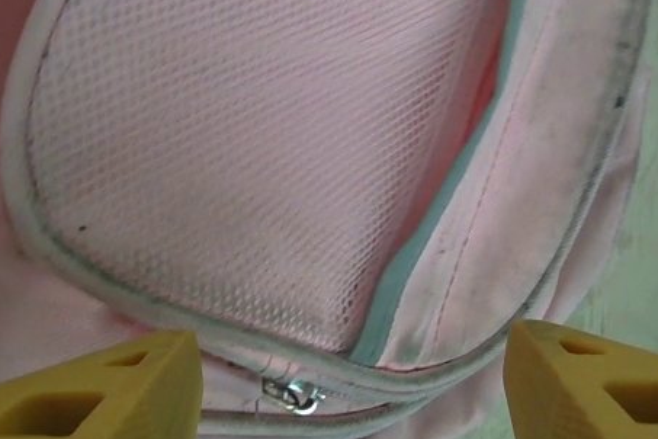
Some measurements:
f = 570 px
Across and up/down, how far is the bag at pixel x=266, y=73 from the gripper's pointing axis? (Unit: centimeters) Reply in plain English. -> The alignment correction needed for the bag at pixel x=266, y=73 in gripper coordinates is 1.7 centimeters left and 3.2 centimeters up.
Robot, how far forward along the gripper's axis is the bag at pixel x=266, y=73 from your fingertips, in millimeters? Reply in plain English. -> Only counting the approach direction, the bag at pixel x=266, y=73 is forward of the fingertip plane by 46 millimeters.
